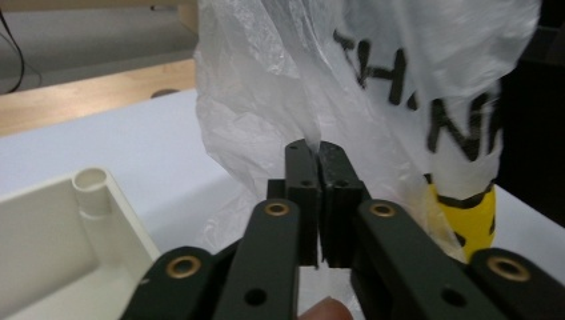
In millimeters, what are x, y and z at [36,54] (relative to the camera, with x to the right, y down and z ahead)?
(-1255, -542, 1465)

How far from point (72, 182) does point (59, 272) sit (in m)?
0.074

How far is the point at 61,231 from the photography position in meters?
0.172

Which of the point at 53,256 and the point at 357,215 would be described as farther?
the point at 53,256

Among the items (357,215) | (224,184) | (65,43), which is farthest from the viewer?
(65,43)

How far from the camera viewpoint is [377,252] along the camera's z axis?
6.2 centimetres

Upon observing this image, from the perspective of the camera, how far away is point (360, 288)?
3.03 inches

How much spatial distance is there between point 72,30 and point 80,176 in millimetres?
2047

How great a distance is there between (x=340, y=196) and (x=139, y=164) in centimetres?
24.7

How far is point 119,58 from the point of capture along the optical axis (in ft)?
5.226

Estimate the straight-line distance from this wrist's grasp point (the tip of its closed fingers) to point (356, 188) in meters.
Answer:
0.035

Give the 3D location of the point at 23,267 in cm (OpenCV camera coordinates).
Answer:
(-15.1, 6.2, 16.7)

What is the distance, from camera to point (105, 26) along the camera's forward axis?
5.908ft

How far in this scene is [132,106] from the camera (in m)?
0.331

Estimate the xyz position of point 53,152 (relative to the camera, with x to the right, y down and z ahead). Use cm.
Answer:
(-21.1, -0.7, 26.4)

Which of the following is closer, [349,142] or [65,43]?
[349,142]

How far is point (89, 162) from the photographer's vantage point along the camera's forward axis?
0.872 feet

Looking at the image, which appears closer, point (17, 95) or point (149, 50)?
point (17, 95)

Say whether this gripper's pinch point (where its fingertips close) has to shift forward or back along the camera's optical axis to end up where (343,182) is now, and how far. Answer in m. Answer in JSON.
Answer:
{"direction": "back", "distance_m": 0.029}

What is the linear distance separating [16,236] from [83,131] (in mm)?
163

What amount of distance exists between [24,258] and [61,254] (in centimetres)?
1.8

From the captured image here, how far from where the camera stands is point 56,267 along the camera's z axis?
0.183 metres

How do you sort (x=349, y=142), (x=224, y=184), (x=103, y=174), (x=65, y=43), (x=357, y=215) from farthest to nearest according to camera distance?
(x=65, y=43)
(x=224, y=184)
(x=103, y=174)
(x=349, y=142)
(x=357, y=215)

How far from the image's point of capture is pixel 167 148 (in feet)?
0.973

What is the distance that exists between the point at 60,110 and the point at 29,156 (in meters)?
0.095

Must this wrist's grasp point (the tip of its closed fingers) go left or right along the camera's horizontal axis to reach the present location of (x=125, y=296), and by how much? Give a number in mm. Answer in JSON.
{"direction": "left", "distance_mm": 114}

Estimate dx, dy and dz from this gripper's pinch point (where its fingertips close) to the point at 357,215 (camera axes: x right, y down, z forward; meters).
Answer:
(0.009, 0.007, -0.040)
